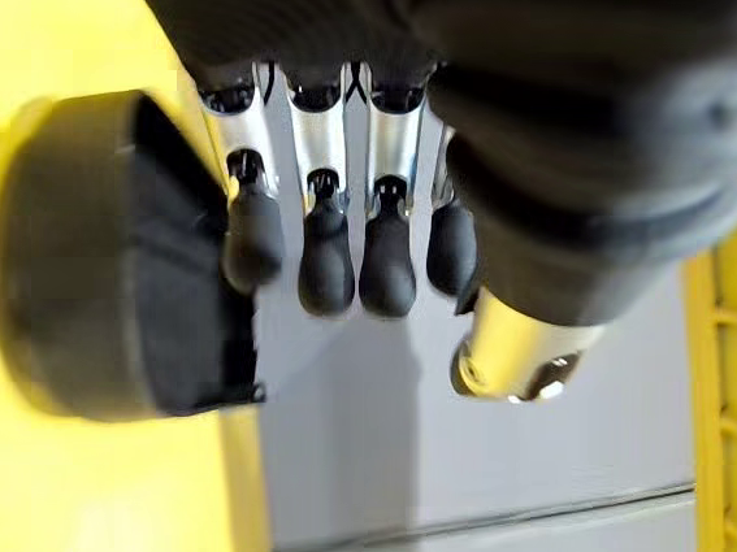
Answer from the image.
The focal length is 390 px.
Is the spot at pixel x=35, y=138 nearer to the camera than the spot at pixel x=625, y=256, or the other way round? the spot at pixel x=625, y=256
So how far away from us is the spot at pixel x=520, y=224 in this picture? 6.6 centimeters
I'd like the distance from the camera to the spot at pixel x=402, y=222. 14.2 centimeters
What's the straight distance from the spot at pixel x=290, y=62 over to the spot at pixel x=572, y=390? 96.9 centimeters
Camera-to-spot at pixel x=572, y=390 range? 86.4 centimeters
